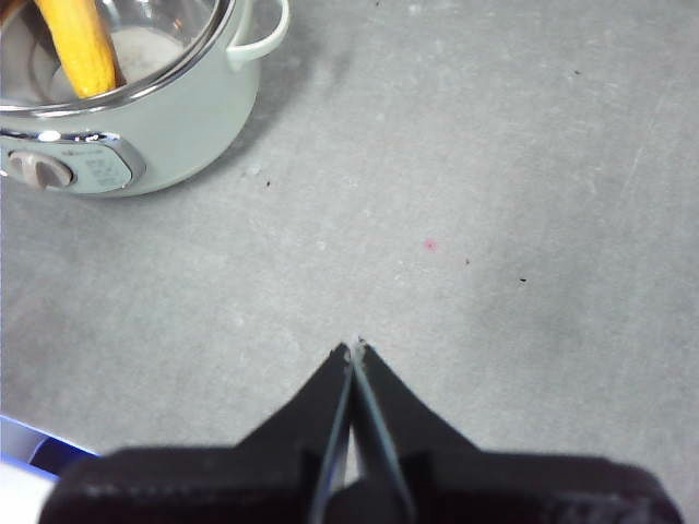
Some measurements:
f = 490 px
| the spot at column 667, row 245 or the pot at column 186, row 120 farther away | the spot at column 667, row 245 |
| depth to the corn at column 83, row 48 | 36.7 cm |
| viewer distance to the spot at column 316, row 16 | 52.1 cm |
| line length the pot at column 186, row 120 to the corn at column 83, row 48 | 9.4 cm |
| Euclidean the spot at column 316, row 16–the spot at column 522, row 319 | 37.3 cm |
